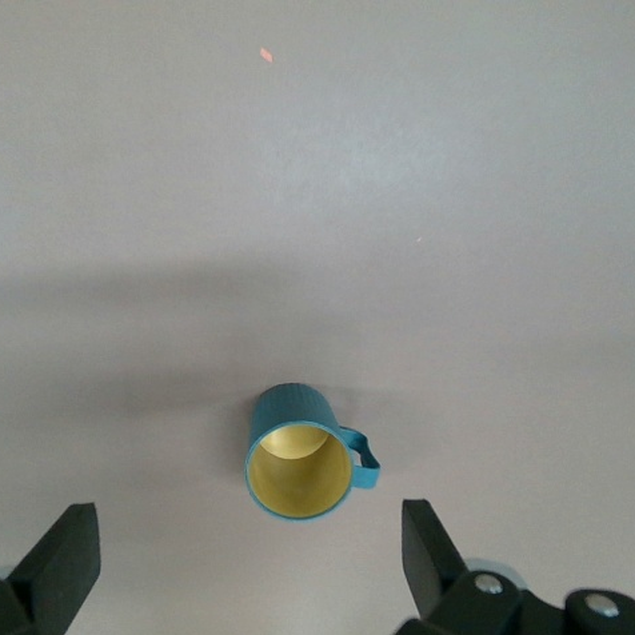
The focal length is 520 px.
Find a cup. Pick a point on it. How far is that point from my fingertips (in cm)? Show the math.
Where the fingertips would meet: at (250, 510), depth ≈ 16.4 cm
Cup: at (296, 467), depth ≈ 45.7 cm
Ahead = object depth - fingertip depth = 45.7 - 16.4 = 29.3 cm
Right of the fingertips ≈ 2.1 cm
Down from the fingertips ≈ 6.9 cm
Distance = √(ahead² + right² + down²) = √(29.3² + 2.1² + 6.9²) = 30.2 cm
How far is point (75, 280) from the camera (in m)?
0.434
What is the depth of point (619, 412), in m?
0.475
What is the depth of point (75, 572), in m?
0.132
